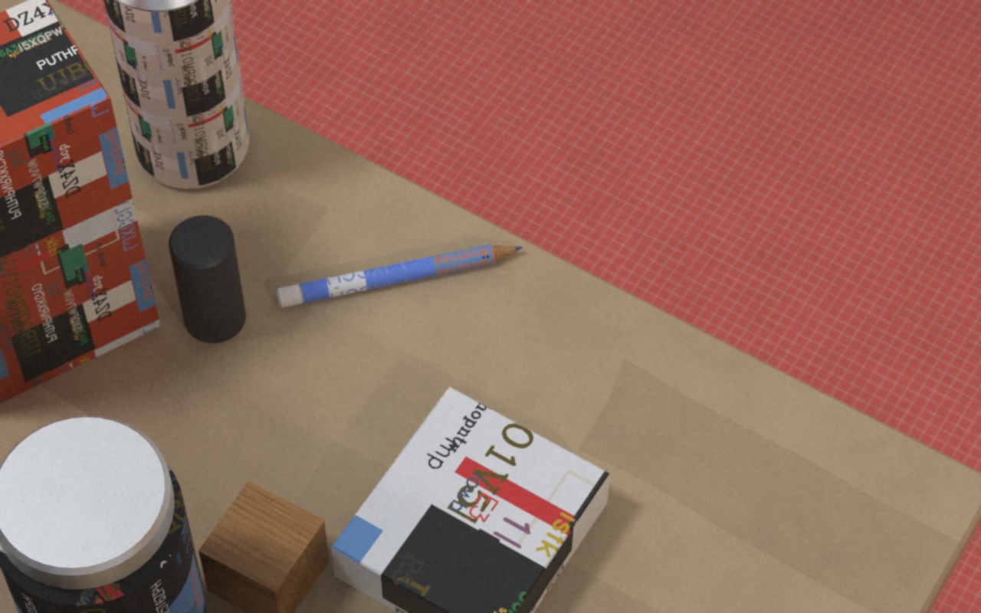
**For this image, determine the depth of the spot at pixel (259,327). Use meters. Just the number.**
1.016

**For this image, determine the depth of the box at (470,516). Use meters. Just the number.**
0.934

**For this image, determine the depth of the cylinder at (208,278). Use meters. Just the number.**
0.967

**For this image, determine the depth of the spot at pixel (250,93). Use meters. Just the number.**
2.176

